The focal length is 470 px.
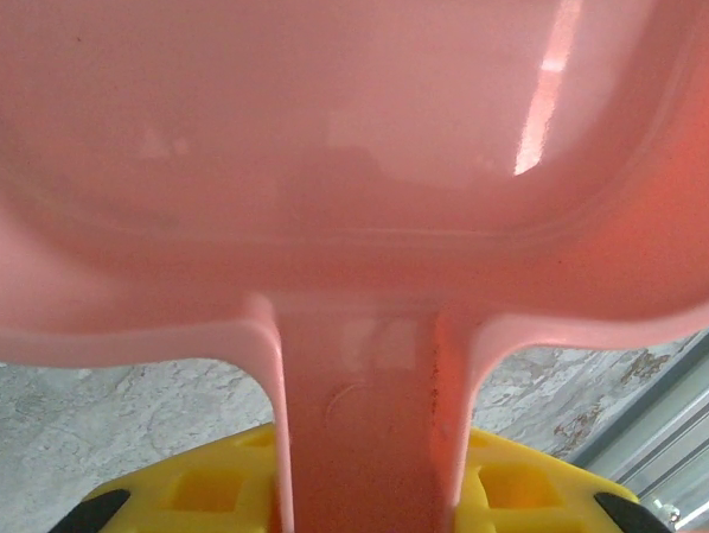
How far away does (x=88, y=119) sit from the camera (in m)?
0.08

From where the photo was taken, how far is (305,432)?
0.06m

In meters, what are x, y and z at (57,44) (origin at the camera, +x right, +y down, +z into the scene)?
(-0.048, -0.036, 0.075)

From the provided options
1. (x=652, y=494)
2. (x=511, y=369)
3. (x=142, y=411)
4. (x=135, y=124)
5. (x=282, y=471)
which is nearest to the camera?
(x=282, y=471)

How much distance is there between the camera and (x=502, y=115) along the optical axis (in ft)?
0.29

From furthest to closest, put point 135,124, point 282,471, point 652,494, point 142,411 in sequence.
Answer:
point 652,494, point 142,411, point 135,124, point 282,471

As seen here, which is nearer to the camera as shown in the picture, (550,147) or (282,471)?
(282,471)

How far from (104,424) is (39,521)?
0.06 metres

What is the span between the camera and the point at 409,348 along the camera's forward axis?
6.0 cm

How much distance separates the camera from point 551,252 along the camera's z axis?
81mm

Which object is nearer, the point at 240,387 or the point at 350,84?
the point at 350,84

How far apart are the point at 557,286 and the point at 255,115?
58 mm

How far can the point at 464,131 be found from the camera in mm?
89

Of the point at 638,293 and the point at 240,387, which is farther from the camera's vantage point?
the point at 240,387

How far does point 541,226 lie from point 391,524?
0.193 ft

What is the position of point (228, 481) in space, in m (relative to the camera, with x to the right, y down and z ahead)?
(-0.018, 0.031, 0.066)

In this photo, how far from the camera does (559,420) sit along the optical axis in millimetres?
194

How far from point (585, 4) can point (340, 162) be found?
2.12 inches

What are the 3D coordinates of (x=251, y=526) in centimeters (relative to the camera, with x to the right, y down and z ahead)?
(-1.3, 3.2, 5.6)

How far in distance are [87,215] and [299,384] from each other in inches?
2.06

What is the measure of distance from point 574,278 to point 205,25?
73 mm

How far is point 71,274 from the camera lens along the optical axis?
0.07 meters

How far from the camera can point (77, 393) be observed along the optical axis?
13.1cm
